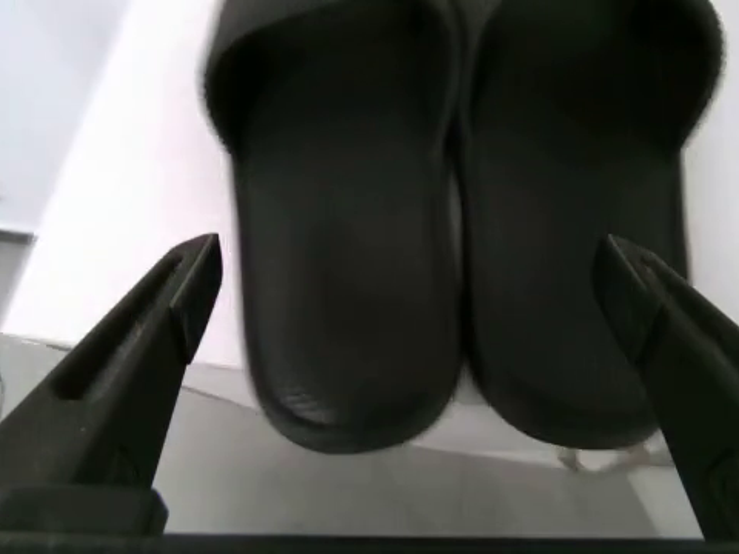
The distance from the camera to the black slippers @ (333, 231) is 21.6 cm.
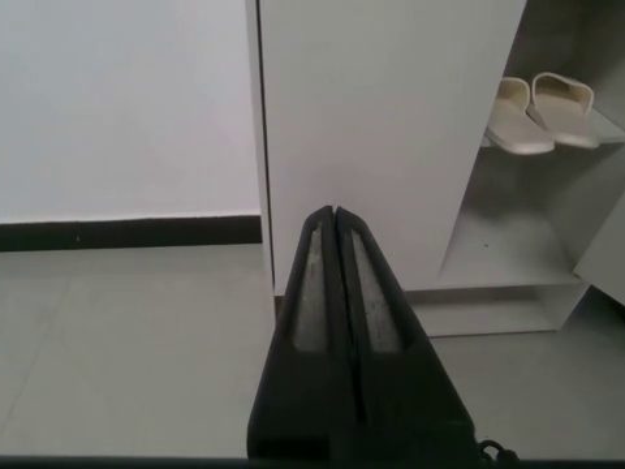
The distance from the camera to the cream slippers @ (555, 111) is 59.9 cm.
